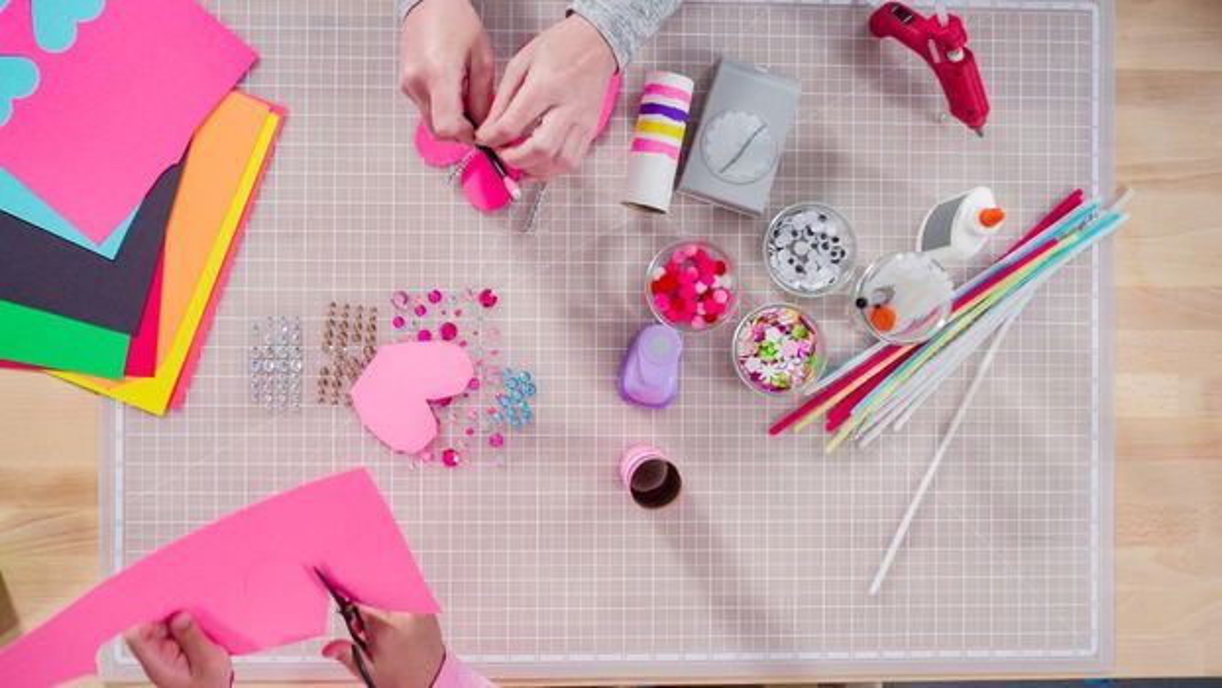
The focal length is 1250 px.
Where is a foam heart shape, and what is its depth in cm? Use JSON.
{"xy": [409, 390], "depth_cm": 110.1}
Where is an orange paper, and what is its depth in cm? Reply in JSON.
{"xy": [199, 238], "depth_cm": 109.6}
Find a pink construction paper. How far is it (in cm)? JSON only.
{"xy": [224, 274], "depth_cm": 110.4}
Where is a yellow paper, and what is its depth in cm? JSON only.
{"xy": [193, 315], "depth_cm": 109.8}
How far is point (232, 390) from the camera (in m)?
1.109
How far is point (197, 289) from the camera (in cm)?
109.8
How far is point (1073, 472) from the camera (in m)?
1.142
